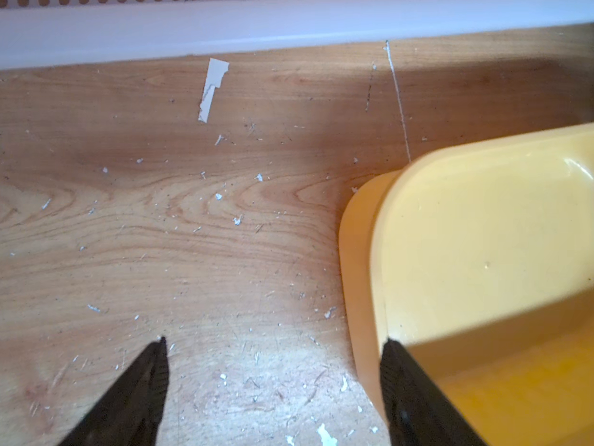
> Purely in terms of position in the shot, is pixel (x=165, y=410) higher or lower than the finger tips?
lower
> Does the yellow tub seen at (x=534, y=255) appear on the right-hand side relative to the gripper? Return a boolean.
true
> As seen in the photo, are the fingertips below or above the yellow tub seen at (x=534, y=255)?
below
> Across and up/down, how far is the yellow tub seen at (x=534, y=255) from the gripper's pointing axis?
19.3 centimetres right, 6.9 centimetres down
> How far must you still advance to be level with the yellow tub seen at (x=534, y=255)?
12.4 centimetres
